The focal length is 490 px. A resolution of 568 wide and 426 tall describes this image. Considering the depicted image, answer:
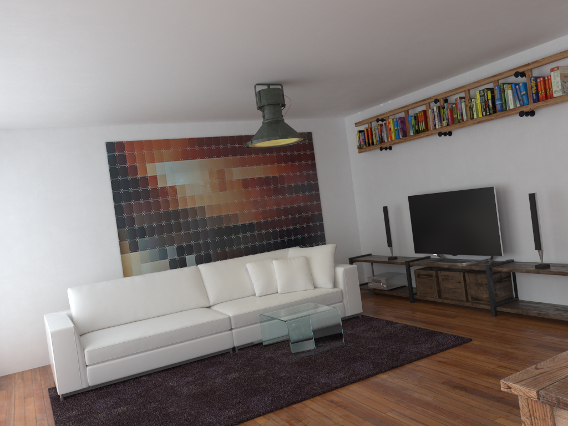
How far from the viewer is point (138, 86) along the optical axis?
163 inches

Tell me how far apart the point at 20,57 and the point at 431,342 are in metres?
3.78

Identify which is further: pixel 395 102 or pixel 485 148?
pixel 395 102

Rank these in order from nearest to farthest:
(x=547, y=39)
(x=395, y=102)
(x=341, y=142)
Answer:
(x=547, y=39) → (x=395, y=102) → (x=341, y=142)

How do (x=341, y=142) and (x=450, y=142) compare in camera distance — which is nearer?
(x=450, y=142)

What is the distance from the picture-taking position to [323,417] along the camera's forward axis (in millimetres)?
3086

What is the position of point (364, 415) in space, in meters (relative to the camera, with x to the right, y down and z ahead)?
(0.50, 1.25, 3.05)

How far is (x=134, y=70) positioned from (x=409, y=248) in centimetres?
409

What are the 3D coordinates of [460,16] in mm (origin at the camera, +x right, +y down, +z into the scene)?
(1240, -1376, 3452)

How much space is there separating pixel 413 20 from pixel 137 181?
3.61 metres

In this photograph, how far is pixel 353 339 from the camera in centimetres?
462

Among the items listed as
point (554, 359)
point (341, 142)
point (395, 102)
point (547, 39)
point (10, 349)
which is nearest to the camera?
point (554, 359)

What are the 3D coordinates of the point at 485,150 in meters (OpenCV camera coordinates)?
(2.10, -0.66, 5.15)

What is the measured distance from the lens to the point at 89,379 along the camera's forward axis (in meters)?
4.05

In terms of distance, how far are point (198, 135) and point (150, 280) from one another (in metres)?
2.01

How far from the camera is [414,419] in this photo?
2914 millimetres

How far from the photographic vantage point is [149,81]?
404cm

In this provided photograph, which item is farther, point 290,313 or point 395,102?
point 395,102

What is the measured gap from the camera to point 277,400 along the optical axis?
341cm

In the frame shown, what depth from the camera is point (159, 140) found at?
19.2 ft

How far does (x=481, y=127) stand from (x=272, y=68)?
2.42 meters

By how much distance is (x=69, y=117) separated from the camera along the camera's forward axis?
4.94 meters

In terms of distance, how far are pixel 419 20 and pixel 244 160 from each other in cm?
336
